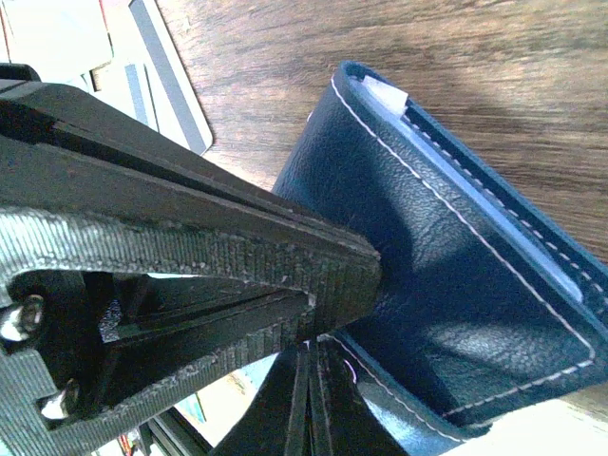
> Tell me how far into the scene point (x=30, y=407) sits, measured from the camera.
62 millimetres
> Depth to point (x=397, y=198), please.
75 millimetres
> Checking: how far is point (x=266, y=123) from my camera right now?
121 millimetres
